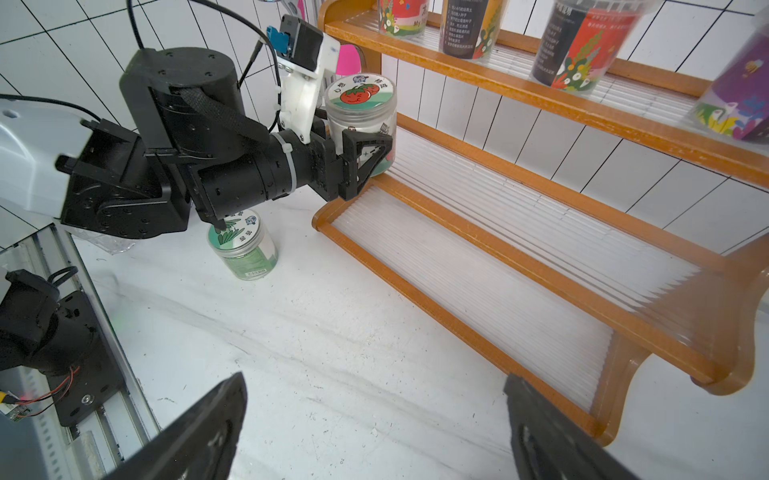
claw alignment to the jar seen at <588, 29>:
right: 150mm, up: 128mm
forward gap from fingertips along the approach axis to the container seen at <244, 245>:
290mm
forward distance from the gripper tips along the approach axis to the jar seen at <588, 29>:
169mm
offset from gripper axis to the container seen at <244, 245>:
left: 194mm, down: 97mm
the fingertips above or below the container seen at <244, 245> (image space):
below
